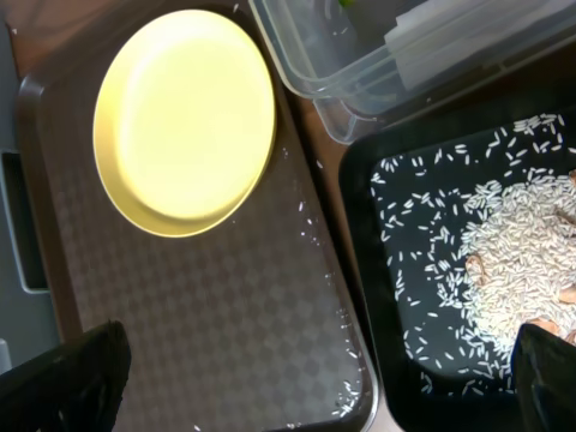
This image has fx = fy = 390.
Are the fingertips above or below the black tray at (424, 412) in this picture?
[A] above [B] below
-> A
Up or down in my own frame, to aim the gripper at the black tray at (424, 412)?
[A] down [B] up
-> A
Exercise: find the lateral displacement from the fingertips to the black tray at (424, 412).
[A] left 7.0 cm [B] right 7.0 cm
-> B
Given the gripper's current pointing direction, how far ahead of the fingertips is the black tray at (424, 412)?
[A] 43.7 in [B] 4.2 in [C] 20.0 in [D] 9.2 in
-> B
